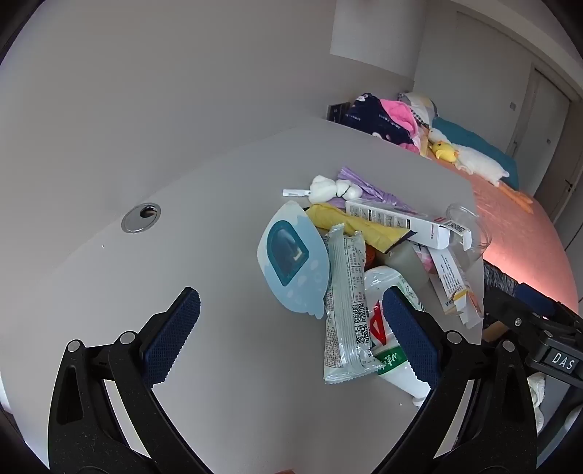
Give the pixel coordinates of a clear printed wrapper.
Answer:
(346, 310)

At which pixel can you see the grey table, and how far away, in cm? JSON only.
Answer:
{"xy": [109, 284], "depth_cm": 19.1}

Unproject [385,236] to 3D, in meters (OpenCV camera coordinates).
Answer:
(0.086, 0.003, 0.198)

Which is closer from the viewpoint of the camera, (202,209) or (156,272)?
(156,272)

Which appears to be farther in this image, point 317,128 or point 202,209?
point 317,128

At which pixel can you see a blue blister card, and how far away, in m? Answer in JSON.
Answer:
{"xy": [292, 263], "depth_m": 0.189}

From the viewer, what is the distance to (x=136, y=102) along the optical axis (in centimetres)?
20.7

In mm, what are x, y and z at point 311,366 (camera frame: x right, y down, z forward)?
(16, 114, 166)

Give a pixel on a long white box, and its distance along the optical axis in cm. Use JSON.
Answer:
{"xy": [405, 222], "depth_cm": 21.3}

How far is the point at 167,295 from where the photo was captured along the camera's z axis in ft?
0.649

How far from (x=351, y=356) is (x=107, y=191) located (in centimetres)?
34.5

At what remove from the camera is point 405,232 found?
20.1cm

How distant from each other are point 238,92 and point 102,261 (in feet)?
1.169

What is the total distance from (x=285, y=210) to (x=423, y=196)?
0.311 meters

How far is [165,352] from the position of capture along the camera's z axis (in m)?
0.068

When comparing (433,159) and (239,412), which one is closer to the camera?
(239,412)

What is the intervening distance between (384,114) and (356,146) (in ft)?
0.984

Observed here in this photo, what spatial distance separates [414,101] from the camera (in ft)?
4.996

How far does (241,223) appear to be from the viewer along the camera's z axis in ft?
0.919

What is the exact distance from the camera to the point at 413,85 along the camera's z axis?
214.3cm

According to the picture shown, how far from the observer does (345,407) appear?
0.459ft
